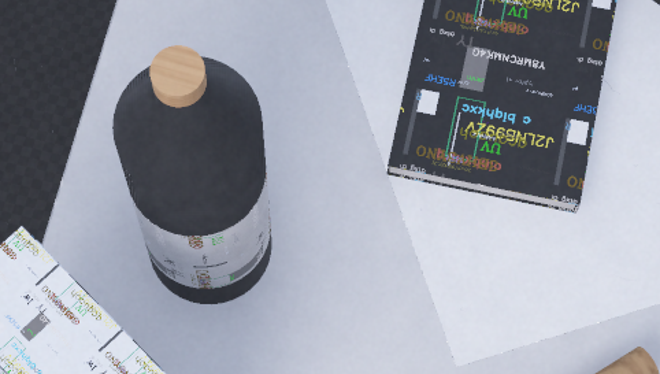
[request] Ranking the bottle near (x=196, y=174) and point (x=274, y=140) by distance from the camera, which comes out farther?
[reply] Point (x=274, y=140)
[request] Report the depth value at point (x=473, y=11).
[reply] ~126cm
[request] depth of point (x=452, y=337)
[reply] ~120cm
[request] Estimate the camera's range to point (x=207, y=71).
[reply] ~96cm
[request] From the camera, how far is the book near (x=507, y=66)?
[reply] ~125cm
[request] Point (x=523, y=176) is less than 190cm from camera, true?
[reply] Yes
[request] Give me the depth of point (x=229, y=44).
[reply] ~127cm
